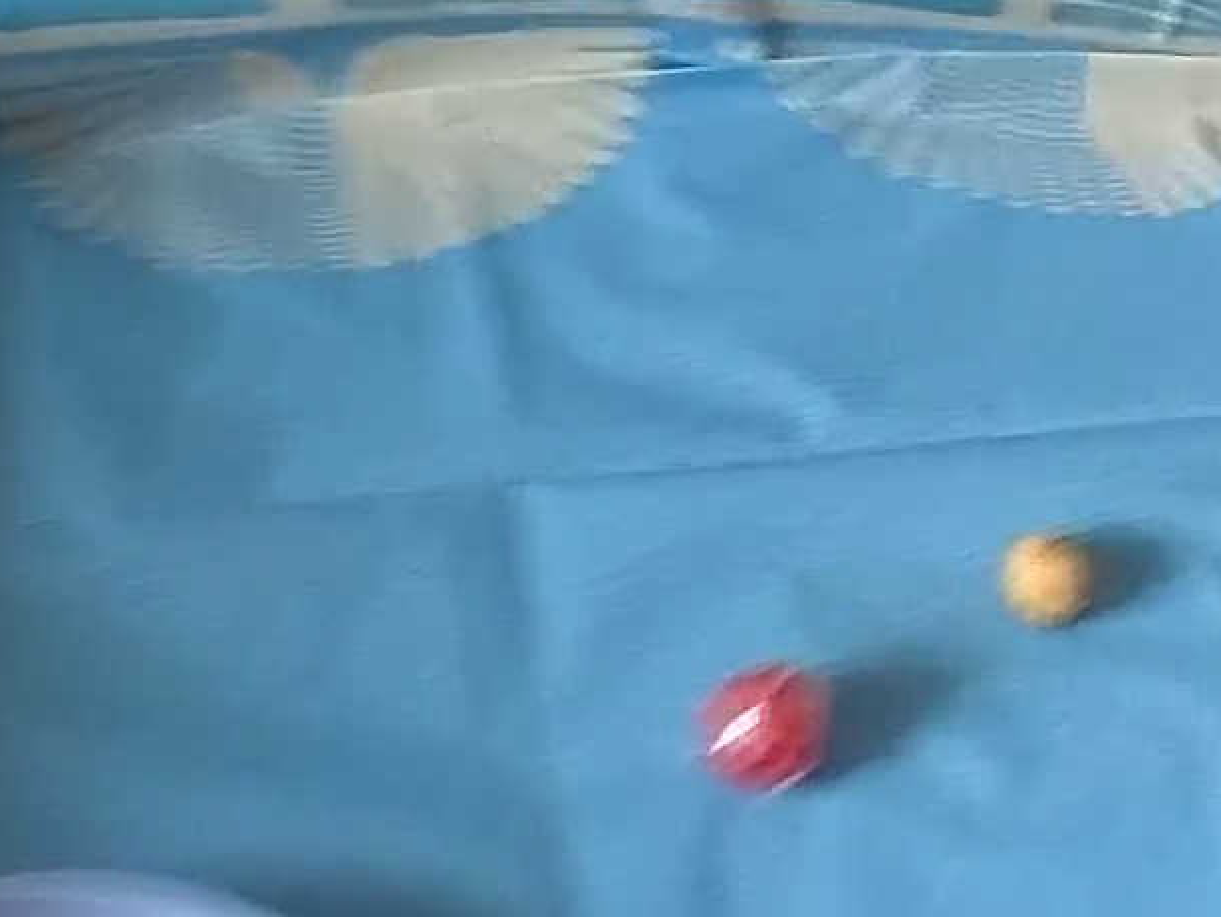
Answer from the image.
To sit in the horizontal centre of the image, should the blue cloth at (343, 595) move right or left?
1. right 2. left
1.
Does the red fruit at (768, 722) measure less than 60 mm in width?
1. Yes 2. No
1.
Measured against the blue cloth at (343, 595), does the red fruit at (768, 722) sit left or right in the frame?
1. right 2. left
1.
